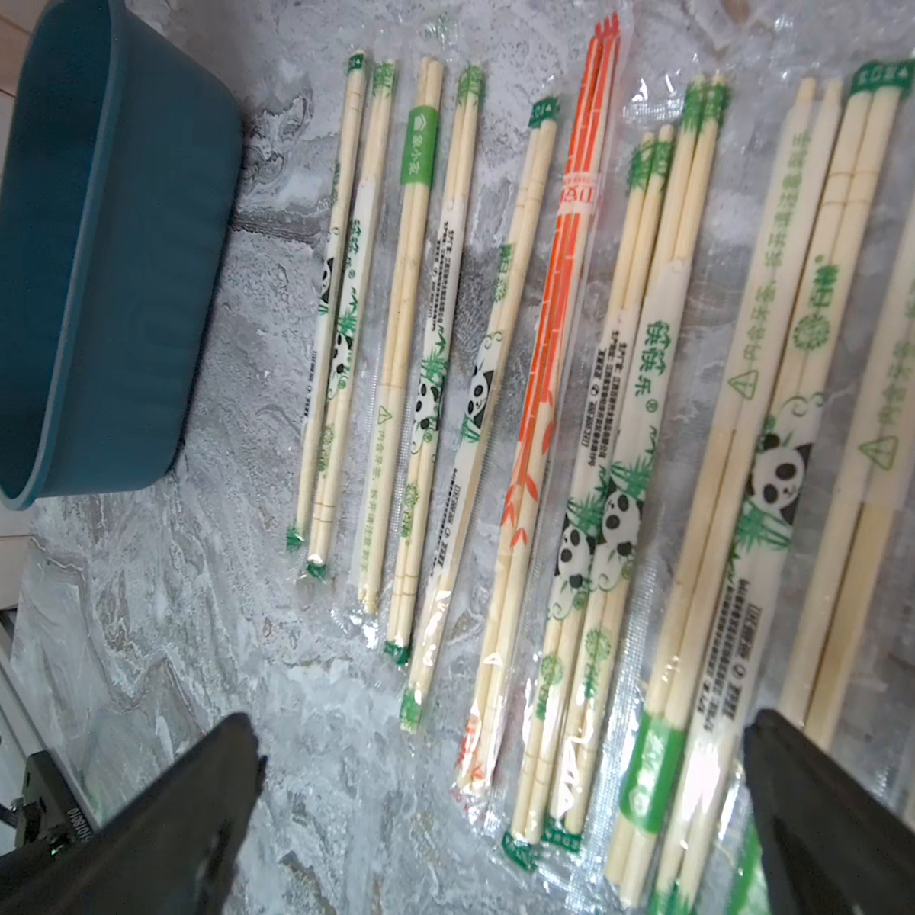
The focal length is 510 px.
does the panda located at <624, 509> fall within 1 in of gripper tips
No

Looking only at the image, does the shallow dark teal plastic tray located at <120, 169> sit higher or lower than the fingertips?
Higher

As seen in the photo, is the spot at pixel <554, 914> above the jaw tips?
No

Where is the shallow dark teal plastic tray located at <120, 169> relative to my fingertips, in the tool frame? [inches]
left by 7.0 / up by 3.6 / forward by 7.7

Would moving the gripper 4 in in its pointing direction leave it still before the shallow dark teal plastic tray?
Yes

